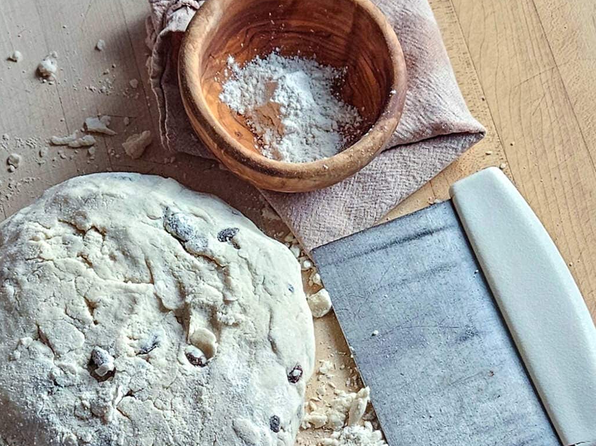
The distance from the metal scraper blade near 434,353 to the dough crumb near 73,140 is 23.1 cm.
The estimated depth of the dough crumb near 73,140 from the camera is 65.7 cm.
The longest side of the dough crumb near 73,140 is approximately 2.5 cm.
